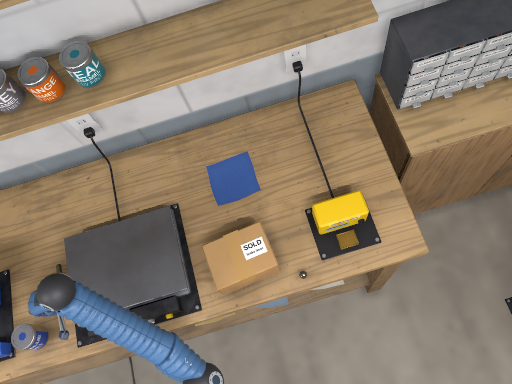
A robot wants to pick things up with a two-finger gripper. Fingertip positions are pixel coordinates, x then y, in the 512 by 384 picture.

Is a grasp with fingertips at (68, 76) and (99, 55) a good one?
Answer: Yes

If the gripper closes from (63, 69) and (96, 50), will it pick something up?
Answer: Yes

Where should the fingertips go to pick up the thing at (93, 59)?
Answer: [[65, 73], [96, 51]]

